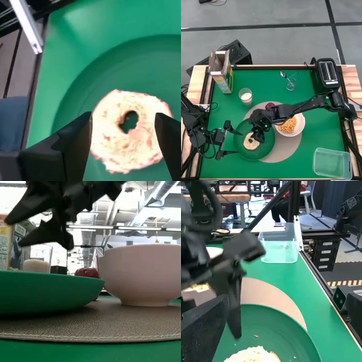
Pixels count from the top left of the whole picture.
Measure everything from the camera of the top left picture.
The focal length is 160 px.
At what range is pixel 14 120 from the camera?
2.287 feet

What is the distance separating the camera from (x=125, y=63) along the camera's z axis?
218 mm

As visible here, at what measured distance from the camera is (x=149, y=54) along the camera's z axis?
0.201 meters

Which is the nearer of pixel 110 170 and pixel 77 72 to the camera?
pixel 110 170

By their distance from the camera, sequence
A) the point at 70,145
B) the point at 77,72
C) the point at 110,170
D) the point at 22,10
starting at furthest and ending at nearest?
1. the point at 22,10
2. the point at 77,72
3. the point at 110,170
4. the point at 70,145

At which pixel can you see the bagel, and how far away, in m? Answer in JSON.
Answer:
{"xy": [128, 132], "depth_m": 0.176}

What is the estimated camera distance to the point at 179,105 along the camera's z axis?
17.6 centimetres

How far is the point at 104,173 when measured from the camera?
0.200m

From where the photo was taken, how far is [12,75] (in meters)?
2.135

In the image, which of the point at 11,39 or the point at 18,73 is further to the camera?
the point at 11,39

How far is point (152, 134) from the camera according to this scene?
0.160 m

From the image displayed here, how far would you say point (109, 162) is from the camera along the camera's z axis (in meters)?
0.175

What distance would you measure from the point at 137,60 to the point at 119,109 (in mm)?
69

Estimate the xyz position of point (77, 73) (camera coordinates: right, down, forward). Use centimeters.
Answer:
(-2.3, -3.2, 30.4)

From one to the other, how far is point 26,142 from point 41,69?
0.499 ft

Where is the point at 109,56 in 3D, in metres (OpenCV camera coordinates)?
(0.026, -0.046, 0.224)

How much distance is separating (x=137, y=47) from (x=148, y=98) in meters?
0.070
